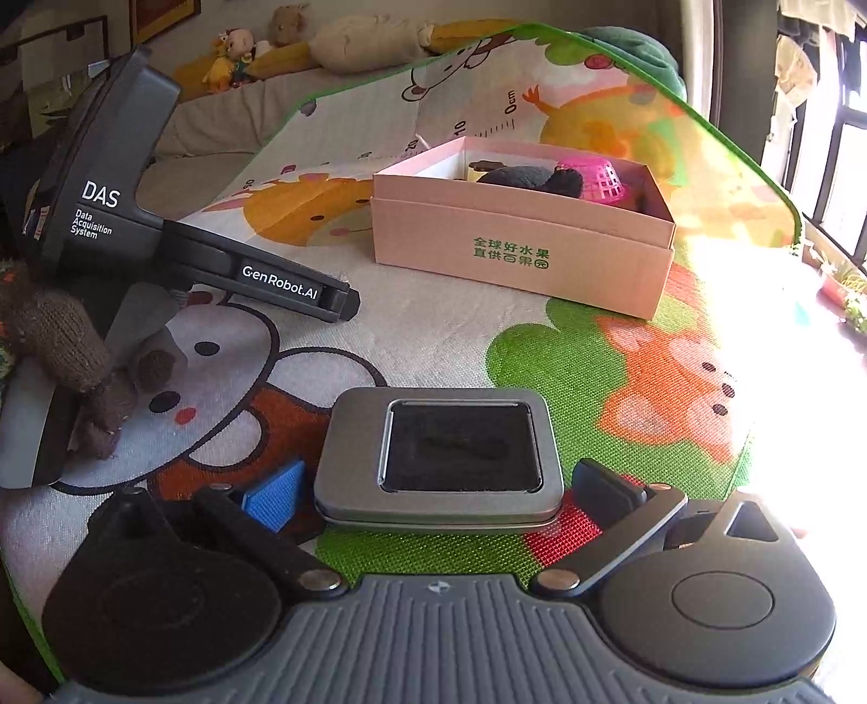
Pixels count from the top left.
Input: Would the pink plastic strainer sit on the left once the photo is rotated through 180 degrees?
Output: yes
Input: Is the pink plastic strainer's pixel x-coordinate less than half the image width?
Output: no
